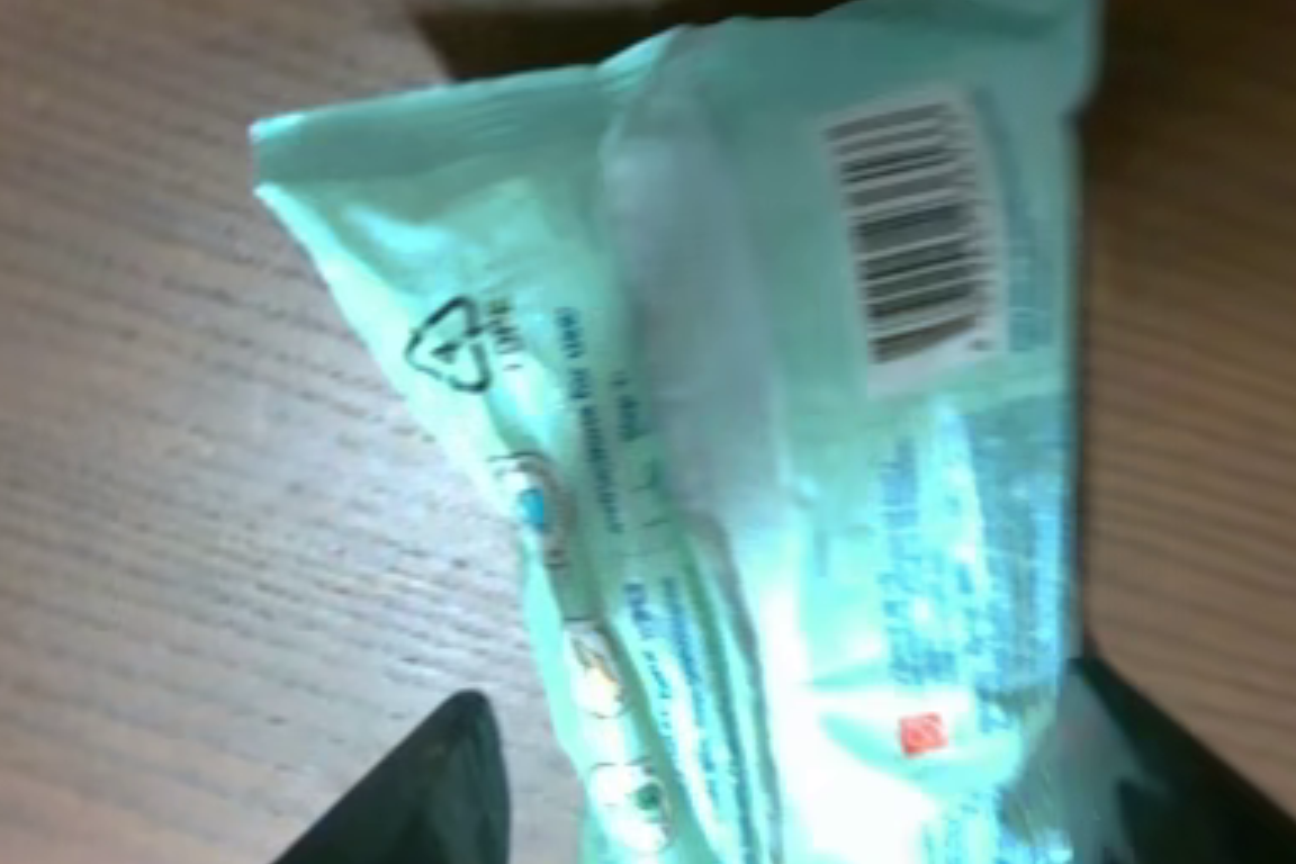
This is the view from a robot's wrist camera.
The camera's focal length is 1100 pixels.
viewer distance to the teal packet: 10 centimeters
range to the barcode: 10 centimeters
